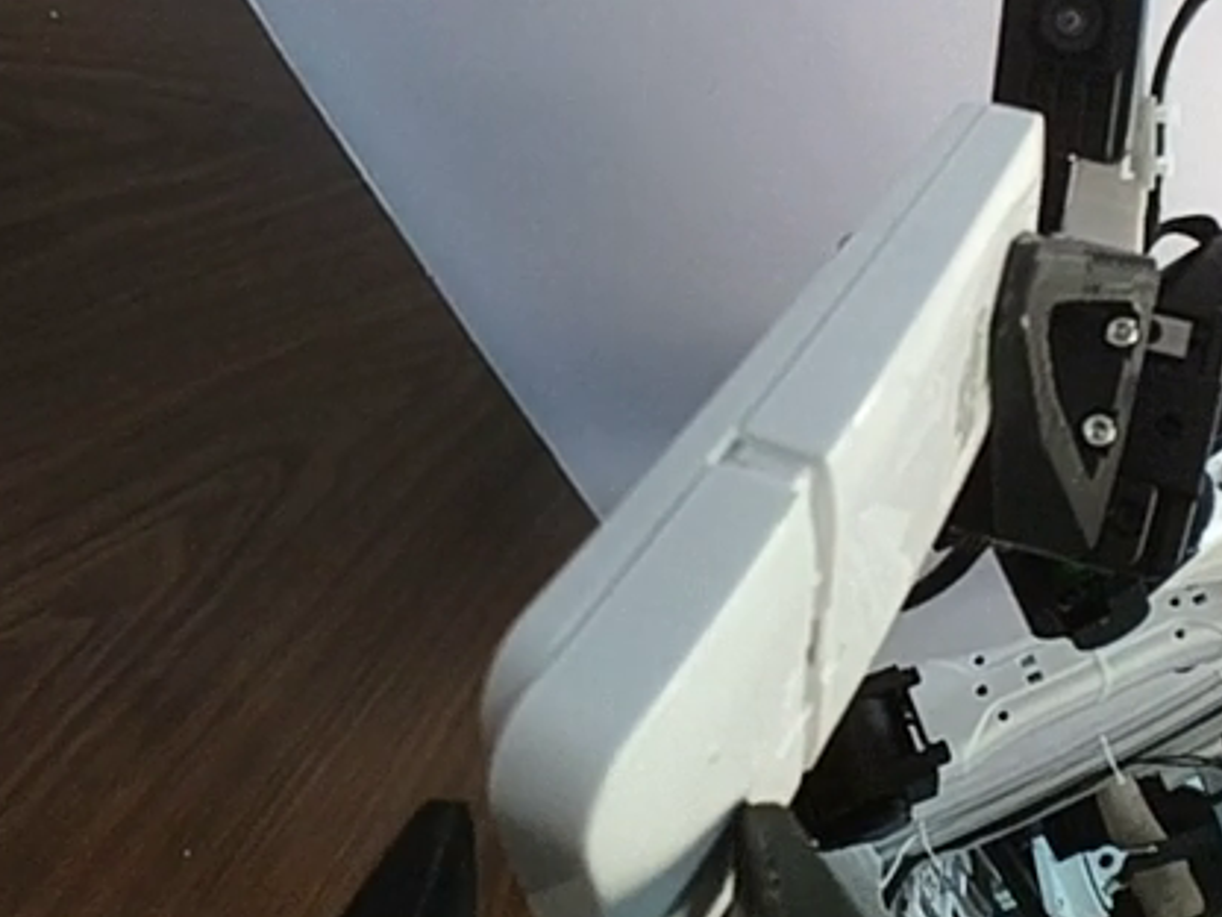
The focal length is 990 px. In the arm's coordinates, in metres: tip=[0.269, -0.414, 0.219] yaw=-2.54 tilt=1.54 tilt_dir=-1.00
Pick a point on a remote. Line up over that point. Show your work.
Remote: at (803, 539)
Spot straight below the gripper: (602, 845)
Gap right in the image ≈ -0.014 m, after correcting for the viewing angle (in raw pixels, the point is right of the landing spot)
Gap up in the image ≈ 0.012 m
Image right, in the arm's axes = (cos(yaw), sin(yaw)) = (cos(-2.54), sin(-2.54)) = (-0.824, -0.566)
Image up, in the arm's axes = (-sin(yaw), cos(yaw)) = (0.566, -0.824)
Move = gap right · image right + gap up · image up = -0.014 · (-0.824, -0.566) + 0.012 · (0.566, -0.824) = (0.018, -0.002) m
New position = tip + move = (0.269, -0.414) + (0.018, -0.002) = (0.287, -0.416) m
Length of the move = √(0.018² + (-0.002)²) = 0.018 m
Lined up to begin with (within 0.02 m)? 0.018 < 0.02, so yes
